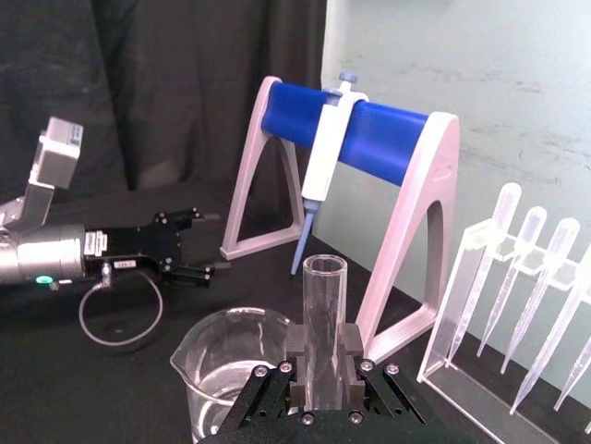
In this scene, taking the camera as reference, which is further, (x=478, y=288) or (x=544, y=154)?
(x=544, y=154)

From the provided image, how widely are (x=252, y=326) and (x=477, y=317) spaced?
0.662 metres

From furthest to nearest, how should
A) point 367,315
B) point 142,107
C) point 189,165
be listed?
1. point 189,165
2. point 142,107
3. point 367,315

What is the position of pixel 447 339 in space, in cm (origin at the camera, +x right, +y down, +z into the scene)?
(15.6, 11.9, 37.1)

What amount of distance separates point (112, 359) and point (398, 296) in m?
0.381

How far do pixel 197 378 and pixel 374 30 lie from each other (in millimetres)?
778

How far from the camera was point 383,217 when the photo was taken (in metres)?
0.927

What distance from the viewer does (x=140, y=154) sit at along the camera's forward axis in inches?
30.60

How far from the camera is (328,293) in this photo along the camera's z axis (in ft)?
0.453

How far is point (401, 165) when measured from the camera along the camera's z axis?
0.347 m

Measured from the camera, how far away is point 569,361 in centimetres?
66.9

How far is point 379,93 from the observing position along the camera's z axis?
0.826 metres

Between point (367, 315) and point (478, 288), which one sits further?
point (367, 315)

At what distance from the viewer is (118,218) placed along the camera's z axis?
68.1cm

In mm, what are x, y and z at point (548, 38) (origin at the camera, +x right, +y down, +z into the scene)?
(395, -287, 561)

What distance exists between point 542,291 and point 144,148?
74.5 centimetres

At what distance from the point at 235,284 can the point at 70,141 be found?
1.018 feet

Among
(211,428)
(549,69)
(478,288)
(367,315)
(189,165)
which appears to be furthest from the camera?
(189,165)

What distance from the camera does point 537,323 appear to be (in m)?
0.697

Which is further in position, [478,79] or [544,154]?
[478,79]

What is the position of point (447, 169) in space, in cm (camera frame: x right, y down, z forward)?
(14.2, -4.9, 33.8)

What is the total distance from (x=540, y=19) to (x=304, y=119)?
1.415ft

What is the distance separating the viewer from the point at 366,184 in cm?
93.6
